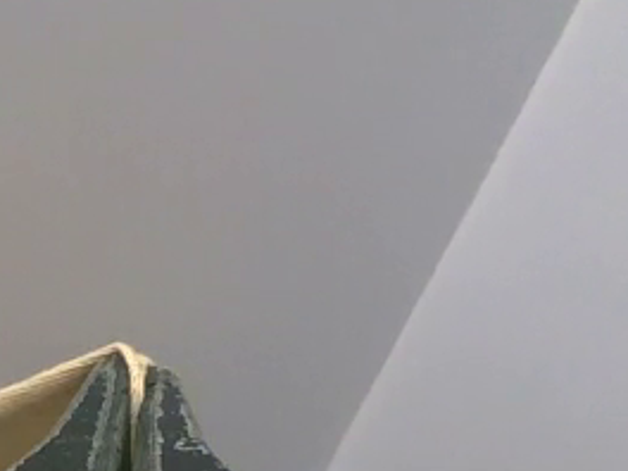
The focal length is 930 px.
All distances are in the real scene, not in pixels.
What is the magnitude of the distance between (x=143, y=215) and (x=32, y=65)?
0.172 metres

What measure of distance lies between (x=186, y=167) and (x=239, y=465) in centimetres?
38.9

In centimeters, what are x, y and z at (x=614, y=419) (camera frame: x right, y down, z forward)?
(27.4, 17.1, 89.8)

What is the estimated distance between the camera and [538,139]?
0.997 m

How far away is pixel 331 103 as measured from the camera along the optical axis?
838 mm

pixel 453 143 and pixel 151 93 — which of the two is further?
pixel 453 143

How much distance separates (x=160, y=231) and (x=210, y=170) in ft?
0.220

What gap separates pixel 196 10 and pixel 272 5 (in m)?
0.072

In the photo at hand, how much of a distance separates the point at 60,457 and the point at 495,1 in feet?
2.863

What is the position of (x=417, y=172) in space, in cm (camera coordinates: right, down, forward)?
(10.0, -6.2, 96.0)

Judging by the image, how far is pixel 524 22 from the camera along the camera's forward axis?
37.57 inches

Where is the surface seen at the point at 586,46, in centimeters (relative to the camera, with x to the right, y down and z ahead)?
(26.6, -18.7, 97.7)

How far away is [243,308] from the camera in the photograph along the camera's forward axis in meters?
0.892

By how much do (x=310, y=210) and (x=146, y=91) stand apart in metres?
0.235

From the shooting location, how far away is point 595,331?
3.031 ft

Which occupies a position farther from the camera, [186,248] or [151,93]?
[186,248]

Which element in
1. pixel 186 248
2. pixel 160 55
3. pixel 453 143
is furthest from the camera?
pixel 453 143

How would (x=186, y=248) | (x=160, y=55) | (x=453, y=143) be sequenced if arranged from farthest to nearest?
(x=453, y=143) > (x=186, y=248) > (x=160, y=55)

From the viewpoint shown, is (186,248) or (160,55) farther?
(186,248)

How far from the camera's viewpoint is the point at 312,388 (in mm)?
1026

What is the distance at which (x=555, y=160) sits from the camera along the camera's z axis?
3.217ft

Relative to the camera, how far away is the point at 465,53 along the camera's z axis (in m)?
0.919

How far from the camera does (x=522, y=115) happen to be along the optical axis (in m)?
1.014
